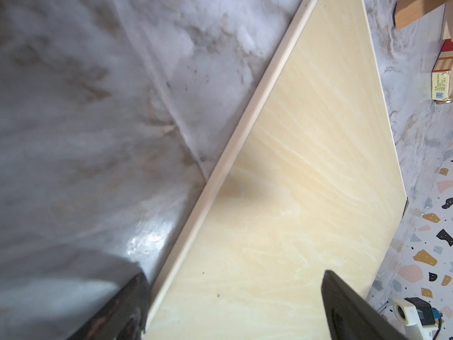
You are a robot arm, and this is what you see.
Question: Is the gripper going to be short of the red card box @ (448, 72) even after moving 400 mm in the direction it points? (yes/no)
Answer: No.

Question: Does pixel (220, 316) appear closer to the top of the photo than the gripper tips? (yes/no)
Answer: No.

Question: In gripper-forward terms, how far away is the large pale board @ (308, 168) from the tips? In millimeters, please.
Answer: 78 mm.

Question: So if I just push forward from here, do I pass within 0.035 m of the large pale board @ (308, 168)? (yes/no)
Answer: No.

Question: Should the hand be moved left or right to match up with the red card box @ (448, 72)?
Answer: Right.

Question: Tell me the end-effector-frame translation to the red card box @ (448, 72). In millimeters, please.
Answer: Right: 305 mm; up: 71 mm; forward: 250 mm.

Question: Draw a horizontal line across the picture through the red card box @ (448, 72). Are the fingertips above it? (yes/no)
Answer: No.

